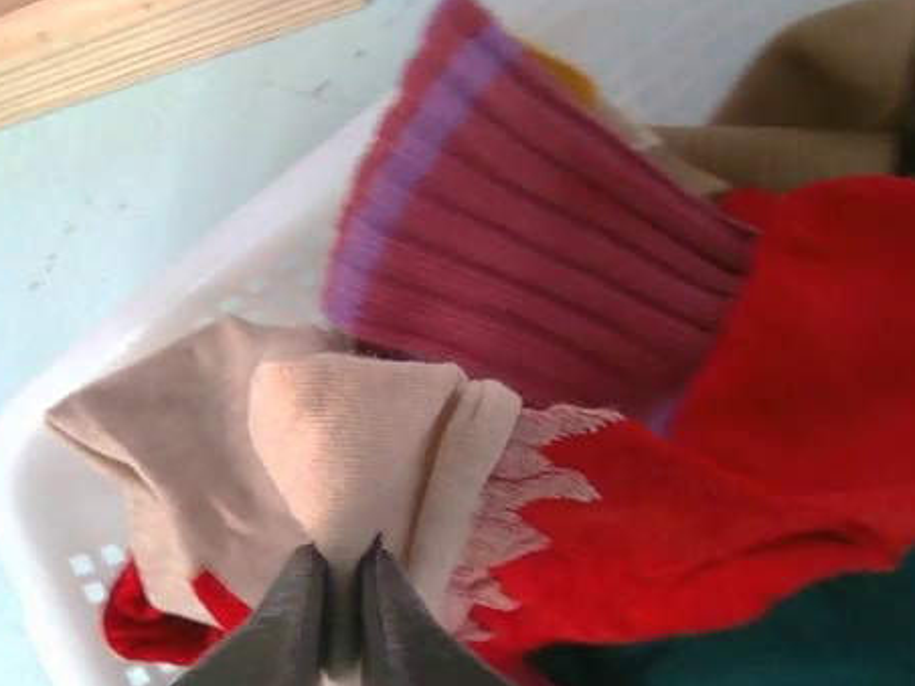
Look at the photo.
After a horizontal flip of this frame, like a selfie preview, where would the white basket seen at (x=644, y=27) appear: left or right?
Left
Suppose the image is mirrored across its vertical midline. Is the white basket seen at (x=644, y=27) then left or right of centre?
Left
